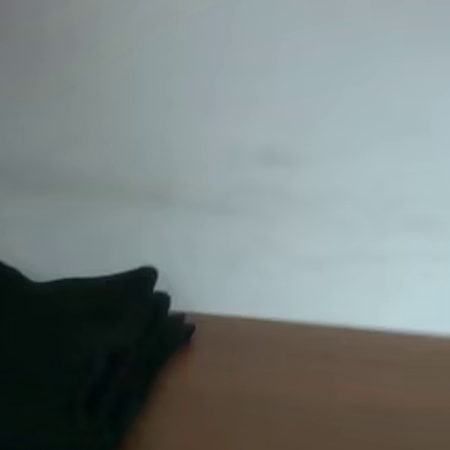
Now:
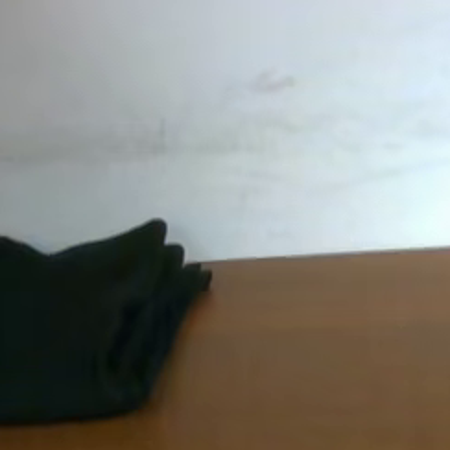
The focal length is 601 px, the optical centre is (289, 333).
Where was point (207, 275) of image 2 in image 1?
[189, 329]
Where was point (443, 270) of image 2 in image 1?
[409, 354]
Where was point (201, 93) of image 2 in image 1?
[208, 157]
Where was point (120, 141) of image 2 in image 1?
[124, 187]
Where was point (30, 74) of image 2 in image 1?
[48, 113]
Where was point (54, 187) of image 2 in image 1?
[51, 219]
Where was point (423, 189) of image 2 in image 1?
[400, 275]
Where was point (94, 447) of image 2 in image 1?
out of view
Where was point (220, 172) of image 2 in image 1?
[214, 231]
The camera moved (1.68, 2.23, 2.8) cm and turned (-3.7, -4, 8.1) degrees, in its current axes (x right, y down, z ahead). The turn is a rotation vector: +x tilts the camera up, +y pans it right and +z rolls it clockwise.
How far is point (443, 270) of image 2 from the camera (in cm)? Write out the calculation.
In image 1: (409, 354)
Lens distortion: small
With the camera's turn undone = (409, 354) rotated by (3.7, 4, -8.1) degrees = (452, 295)
Parallax in y = 295 − 270 = 25 px
Pixels from centre = 295 − 333 = -38 px
Depth = (focal length × move down − pixels from centre × move ahead) / parallax = (601 × 2.23 − (-38) × 2.8) / 25 = (1340.23 − (-106.4)) / 25 = 1446.63 / 25 = 57.9 cm
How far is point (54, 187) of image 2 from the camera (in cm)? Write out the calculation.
In image 1: (51, 219)
Lens distortion: small
With the camera's turn undone = (51, 219) rotated by (3.7, 4, -8.1) degrees = (80, 213)
Parallax in x = 80 − 54 = 26 px
Pixels from centre = 80 − 289 = -209 px
Depth = (focal length × move right − pixels from centre × move ahead) / parallax = (601 × 1.68 − (-209) × 2.8) / 26 = (1009.68 − (-585.2)) / 26 = 1594.88 / 26 = 61.3 cm
